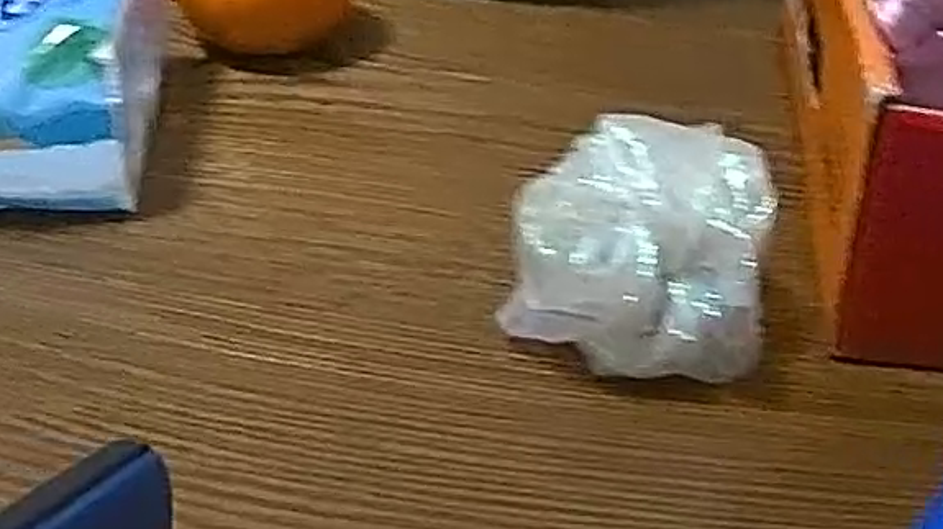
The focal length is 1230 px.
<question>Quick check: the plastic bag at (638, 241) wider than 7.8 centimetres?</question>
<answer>no</answer>
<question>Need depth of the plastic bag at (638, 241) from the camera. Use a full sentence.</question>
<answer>The plastic bag at (638, 241) is at a depth of 26.5 centimetres.</answer>
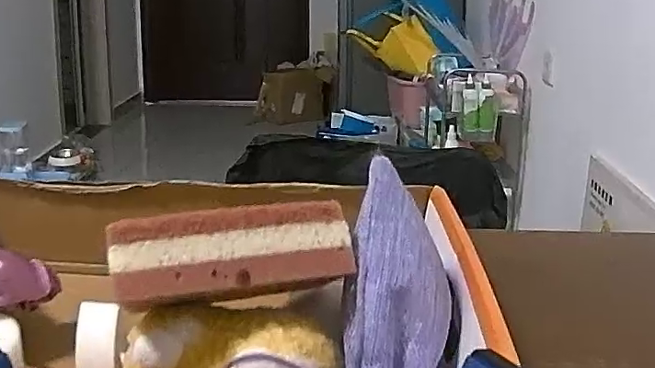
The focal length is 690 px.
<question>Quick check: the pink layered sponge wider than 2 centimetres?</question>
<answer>yes</answer>
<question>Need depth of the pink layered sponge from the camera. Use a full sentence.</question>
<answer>The pink layered sponge is at a depth of 27.6 centimetres.</answer>
